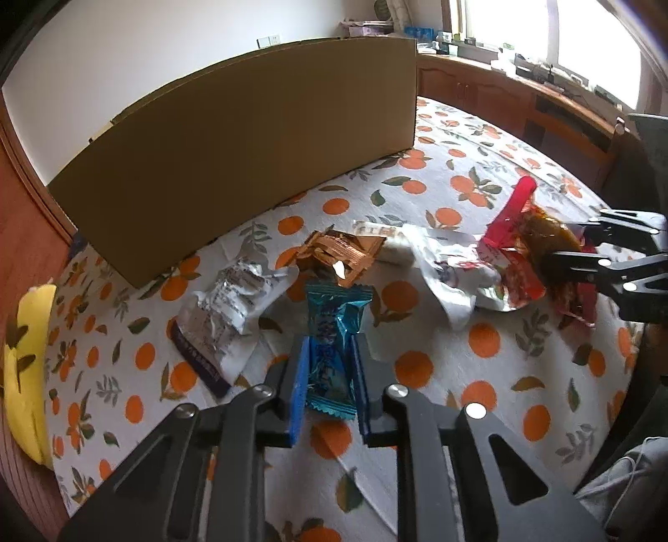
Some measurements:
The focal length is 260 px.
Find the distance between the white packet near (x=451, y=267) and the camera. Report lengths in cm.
~12.7cm.
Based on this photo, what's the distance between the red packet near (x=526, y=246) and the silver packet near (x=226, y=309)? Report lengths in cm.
~19.0cm.
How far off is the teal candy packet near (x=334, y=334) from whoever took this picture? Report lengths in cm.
~11.7cm.
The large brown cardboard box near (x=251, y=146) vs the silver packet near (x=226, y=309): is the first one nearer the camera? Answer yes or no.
No.
